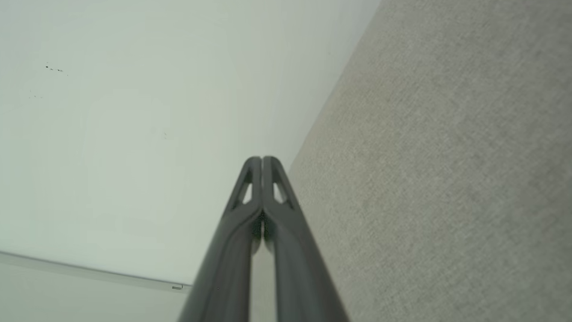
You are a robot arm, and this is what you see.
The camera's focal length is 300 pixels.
<question>Along the camera's depth axis, how much farther is pixel (146, 179) than pixel (528, 195) in centimeters? Digits only.</question>
<answer>61.5</answer>
<question>I'd like the distance from the camera to pixel (192, 163). (in centimeters) Digits only.</question>
<answer>74.0</answer>
<question>How far is pixel (103, 0) away from pixel (146, 179) in centimeters? Digits only.</question>
<answer>43.9</answer>
